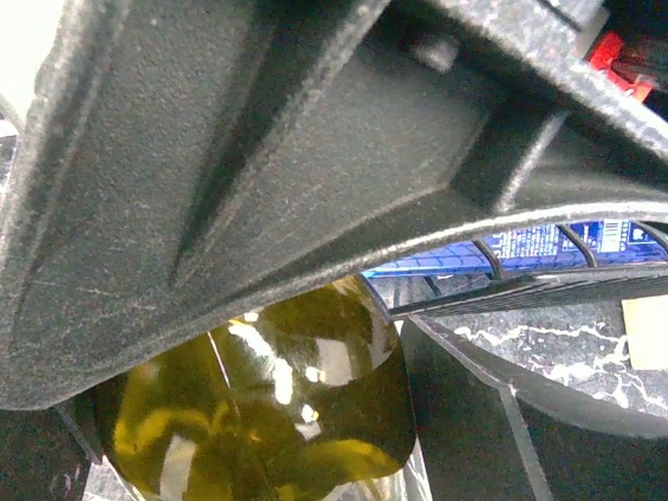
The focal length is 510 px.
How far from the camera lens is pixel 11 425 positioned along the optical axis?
75 mm

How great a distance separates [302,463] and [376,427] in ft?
0.057

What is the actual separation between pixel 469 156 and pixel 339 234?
0.071 ft

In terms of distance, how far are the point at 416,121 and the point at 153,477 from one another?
0.079m

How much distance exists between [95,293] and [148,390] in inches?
1.40

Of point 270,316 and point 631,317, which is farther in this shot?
point 631,317

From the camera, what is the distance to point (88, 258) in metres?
0.059

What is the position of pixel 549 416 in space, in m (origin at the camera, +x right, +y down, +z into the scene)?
(0.030, 0.024, 0.076)

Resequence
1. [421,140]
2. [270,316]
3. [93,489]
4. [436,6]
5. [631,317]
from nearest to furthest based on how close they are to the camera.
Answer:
[436,6], [421,140], [270,316], [93,489], [631,317]

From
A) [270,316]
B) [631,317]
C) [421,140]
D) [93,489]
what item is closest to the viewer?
[421,140]

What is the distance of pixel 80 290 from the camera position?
2.40 inches

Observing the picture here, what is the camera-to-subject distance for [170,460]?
0.299 ft

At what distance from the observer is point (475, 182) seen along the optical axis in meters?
0.076

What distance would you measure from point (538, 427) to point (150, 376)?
6.5 centimetres

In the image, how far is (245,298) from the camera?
0.232 feet

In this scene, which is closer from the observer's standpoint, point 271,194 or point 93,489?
point 271,194

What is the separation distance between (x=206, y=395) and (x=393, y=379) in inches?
1.59

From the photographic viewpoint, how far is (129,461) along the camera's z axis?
0.308 feet

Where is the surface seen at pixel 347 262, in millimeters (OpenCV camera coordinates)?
(2, 2, 72)

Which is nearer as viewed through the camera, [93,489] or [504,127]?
[504,127]

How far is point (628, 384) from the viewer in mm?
352

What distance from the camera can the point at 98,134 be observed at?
0.049 metres

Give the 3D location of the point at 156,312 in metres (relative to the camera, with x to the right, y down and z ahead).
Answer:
(-0.025, 0.009, 0.069)
